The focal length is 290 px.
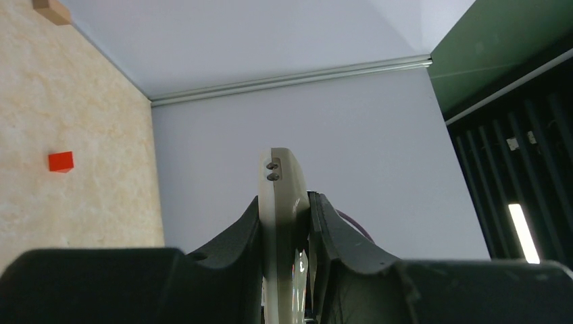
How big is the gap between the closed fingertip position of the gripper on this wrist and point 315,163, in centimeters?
77.3

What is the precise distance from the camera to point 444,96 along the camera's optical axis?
2089mm

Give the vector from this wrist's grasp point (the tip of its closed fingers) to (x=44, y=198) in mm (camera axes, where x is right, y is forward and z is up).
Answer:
(-346, 256, -32)

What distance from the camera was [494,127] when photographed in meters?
2.19

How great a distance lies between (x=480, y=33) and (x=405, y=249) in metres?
1.24

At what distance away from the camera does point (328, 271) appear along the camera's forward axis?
0.08 m

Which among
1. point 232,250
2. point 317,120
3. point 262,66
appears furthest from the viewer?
point 317,120

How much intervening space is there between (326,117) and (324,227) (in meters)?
0.87

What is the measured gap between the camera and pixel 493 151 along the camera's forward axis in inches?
86.57

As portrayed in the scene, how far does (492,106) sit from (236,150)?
6.555ft

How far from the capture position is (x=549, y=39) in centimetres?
158.5

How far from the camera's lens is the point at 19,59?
15.93 inches

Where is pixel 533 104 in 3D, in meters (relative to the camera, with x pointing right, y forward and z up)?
(1.580, 1.881, 0.373)

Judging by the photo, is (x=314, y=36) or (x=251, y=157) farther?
(x=251, y=157)

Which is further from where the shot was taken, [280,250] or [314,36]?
[314,36]

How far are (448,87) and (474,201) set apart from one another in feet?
3.34

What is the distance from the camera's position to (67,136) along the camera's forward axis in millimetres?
475

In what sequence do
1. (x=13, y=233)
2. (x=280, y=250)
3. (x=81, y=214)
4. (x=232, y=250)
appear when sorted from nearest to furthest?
(x=232, y=250), (x=280, y=250), (x=13, y=233), (x=81, y=214)

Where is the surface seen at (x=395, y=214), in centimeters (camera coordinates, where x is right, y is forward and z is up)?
(31.9, 89.0, -16.2)

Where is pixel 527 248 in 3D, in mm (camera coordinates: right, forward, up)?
(1626, 1986, -598)

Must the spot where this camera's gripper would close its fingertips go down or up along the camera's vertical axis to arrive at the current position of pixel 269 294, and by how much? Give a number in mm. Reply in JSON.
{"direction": "down", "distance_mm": 33}

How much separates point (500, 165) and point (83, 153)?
8.339 ft

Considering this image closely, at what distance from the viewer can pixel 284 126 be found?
0.94m

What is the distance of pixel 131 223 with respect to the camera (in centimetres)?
63.6

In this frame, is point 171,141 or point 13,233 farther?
point 171,141

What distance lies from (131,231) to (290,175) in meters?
0.63

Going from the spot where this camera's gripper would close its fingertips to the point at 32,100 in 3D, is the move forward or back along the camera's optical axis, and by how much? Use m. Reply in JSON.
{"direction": "forward", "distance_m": 0.265}
